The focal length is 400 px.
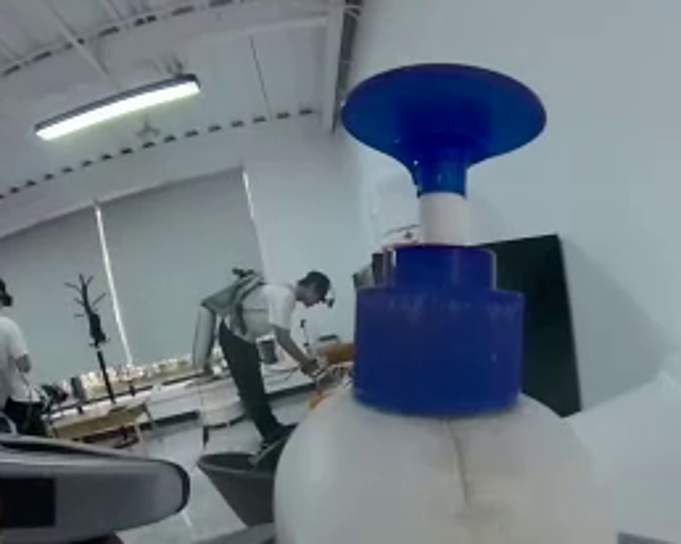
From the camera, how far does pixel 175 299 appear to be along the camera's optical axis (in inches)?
161.44

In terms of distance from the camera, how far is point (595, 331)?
0.663 meters

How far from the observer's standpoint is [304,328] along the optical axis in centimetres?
389.1

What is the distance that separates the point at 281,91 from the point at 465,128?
3829 millimetres

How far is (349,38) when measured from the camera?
8.757ft

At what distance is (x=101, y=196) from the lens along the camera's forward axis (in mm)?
4076

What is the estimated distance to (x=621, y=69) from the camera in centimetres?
49.5

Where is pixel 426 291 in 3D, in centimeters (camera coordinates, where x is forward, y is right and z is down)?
(7.2, 1.6, 0.4)

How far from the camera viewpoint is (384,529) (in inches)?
2.23

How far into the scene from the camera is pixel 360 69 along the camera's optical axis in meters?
2.577

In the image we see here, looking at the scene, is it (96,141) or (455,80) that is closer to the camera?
(455,80)

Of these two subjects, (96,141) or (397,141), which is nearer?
(397,141)

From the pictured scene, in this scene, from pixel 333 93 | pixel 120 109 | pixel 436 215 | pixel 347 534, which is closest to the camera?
pixel 347 534

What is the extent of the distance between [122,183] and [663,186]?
4.589 m

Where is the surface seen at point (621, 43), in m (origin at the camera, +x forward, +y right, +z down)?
(0.482, 0.409, -0.373)

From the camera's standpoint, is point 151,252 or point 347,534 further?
point 151,252

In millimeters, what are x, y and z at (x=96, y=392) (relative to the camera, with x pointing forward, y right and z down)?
(3925, -2586, 1163)

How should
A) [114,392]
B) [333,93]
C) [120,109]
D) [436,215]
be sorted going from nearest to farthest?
1. [436,215]
2. [120,109]
3. [333,93]
4. [114,392]

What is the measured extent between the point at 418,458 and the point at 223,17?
2894mm

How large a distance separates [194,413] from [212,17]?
3.168 m

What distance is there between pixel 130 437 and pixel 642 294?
4.016 metres

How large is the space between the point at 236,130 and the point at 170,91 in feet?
5.054

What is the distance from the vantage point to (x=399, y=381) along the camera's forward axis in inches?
2.73
